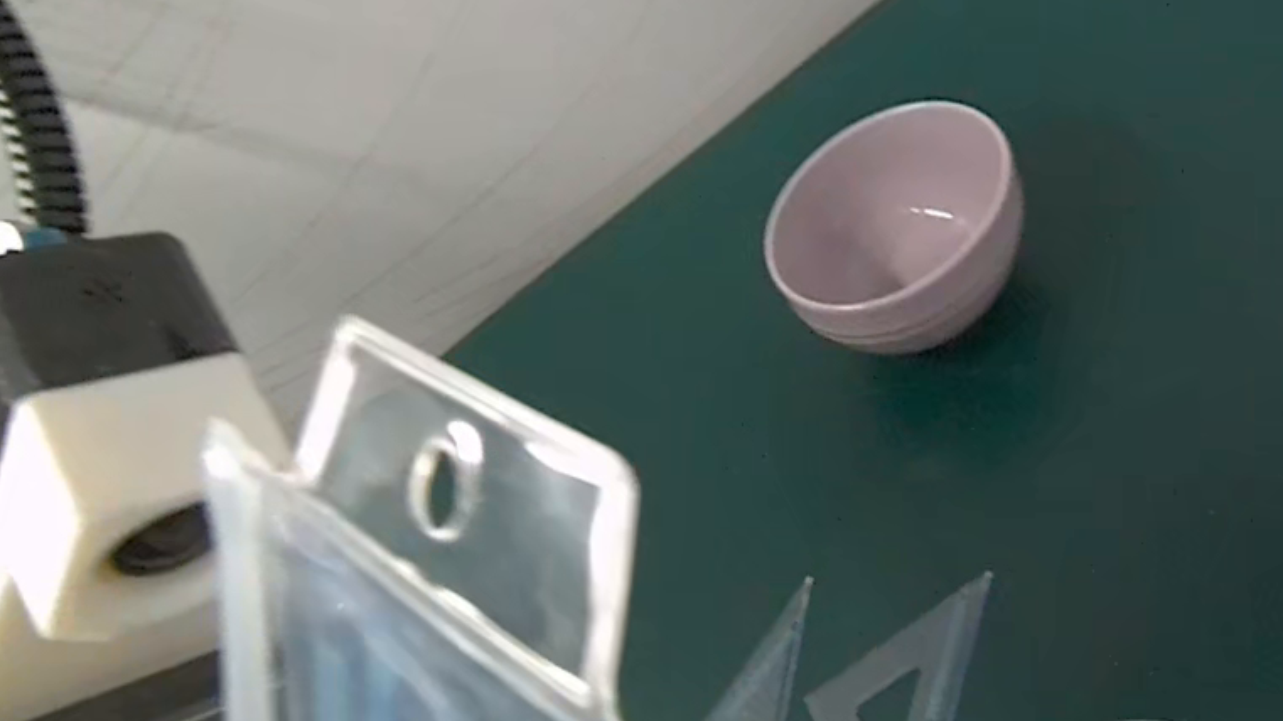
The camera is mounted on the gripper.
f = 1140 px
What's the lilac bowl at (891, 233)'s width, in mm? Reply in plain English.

Side to side, the width of the lilac bowl at (891, 233) is about 114 mm.

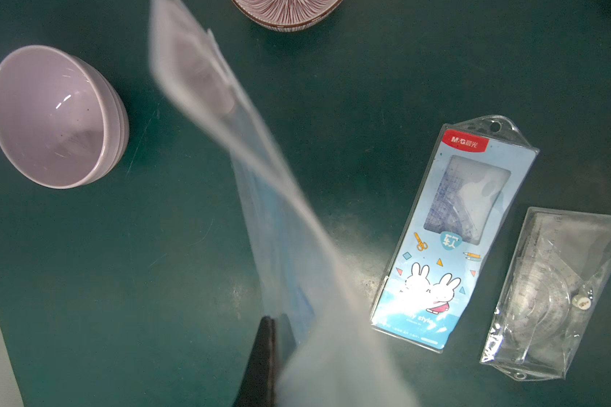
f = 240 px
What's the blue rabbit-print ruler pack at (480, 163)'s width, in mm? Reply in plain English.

Side to side, the width of the blue rabbit-print ruler pack at (480, 163) is about 84 mm.

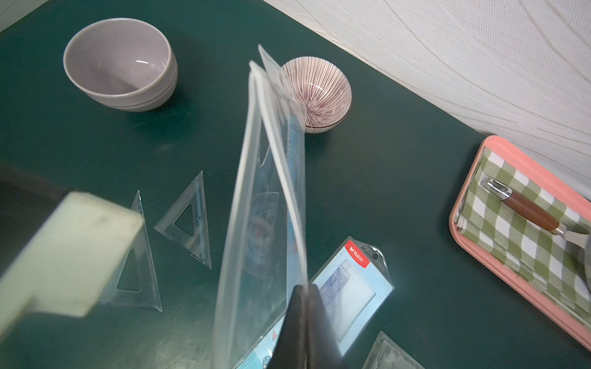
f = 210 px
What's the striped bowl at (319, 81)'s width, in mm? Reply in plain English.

Side to side, the width of the striped bowl at (319, 81) is about 80 mm.

